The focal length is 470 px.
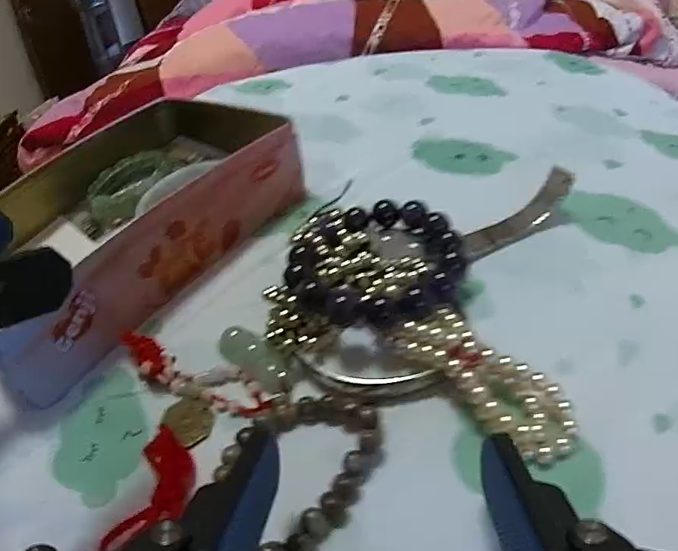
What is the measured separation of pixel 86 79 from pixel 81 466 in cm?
416.1

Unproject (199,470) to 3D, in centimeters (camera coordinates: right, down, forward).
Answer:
(-5.0, 6.7, 14.8)

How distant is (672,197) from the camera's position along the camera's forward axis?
21.7 cm

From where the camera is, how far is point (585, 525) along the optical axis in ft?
0.223

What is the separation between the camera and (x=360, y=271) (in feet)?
0.612

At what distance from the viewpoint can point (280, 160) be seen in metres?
0.248

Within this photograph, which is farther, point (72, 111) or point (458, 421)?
point (72, 111)

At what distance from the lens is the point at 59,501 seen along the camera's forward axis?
0.446ft

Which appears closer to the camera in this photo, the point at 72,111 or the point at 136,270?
the point at 136,270

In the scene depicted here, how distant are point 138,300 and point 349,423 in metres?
0.117

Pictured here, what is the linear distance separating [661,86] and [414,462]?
1128 mm

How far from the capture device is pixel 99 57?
3531mm

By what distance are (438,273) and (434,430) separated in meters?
0.062

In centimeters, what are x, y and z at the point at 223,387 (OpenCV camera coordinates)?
(-4.6, 4.3, 17.5)

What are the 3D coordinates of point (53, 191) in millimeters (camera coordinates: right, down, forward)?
(-203, -64, 281)

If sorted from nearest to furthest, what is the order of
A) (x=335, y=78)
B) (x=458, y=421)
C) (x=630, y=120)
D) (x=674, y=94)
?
(x=458, y=421) → (x=630, y=120) → (x=335, y=78) → (x=674, y=94)

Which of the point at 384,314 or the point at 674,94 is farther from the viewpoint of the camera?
the point at 674,94

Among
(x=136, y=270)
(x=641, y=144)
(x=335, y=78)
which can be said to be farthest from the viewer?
(x=335, y=78)

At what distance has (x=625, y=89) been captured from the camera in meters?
0.328

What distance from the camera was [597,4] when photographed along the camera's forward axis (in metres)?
0.923

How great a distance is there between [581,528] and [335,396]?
0.106 m

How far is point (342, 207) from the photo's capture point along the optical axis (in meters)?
0.255

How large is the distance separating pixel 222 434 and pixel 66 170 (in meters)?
0.237
